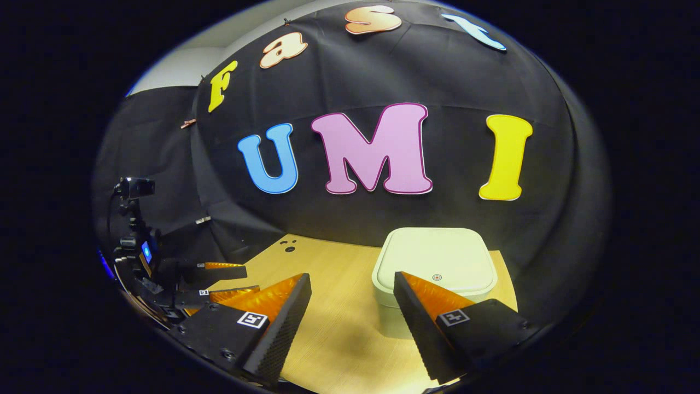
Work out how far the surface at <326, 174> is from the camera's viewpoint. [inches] 23.5
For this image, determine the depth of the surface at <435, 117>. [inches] 14.9
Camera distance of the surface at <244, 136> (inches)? 24.3
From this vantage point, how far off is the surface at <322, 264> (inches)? 27.1
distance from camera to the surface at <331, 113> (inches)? 18.6
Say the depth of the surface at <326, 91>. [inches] 17.3
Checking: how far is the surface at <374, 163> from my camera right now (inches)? 20.1
